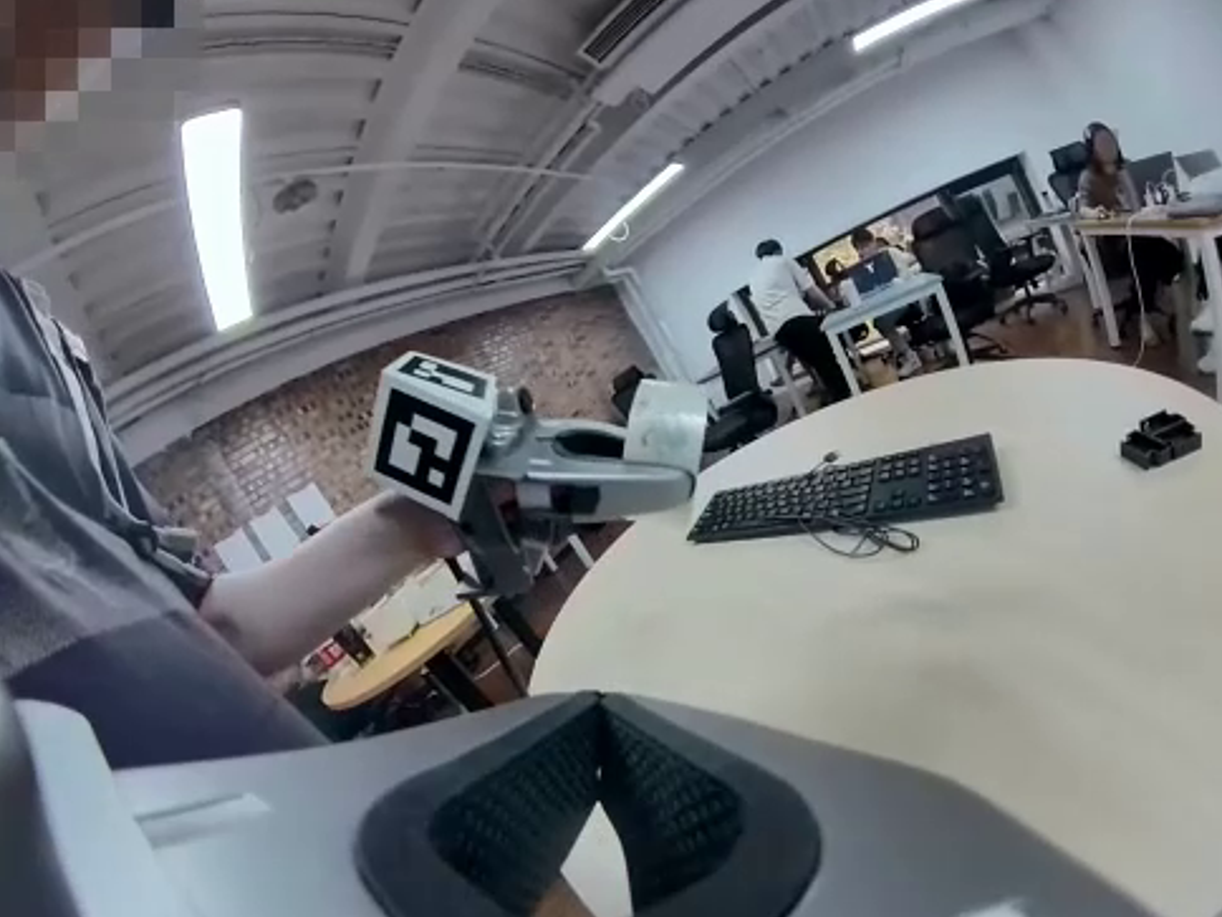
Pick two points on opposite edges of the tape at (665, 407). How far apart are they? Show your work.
True size ≈ 4.7 cm
Edge pixels: (627, 420), (702, 433)
Apparent size = √((702 − 627)² + (433 − 420)²) = 76 px
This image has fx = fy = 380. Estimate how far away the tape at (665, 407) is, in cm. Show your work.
Distance from the camera = focal length × true size / apparent size = 380 × 4.7 / 76 = 23.5 cm
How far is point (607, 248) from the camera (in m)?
3.60
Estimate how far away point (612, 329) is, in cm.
420.8
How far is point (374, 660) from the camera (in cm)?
100.6
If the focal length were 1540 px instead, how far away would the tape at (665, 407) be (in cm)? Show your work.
Distance from the camera = focal length × true size / apparent size = 1540 × 4.7 / 76 = 95.2 cm
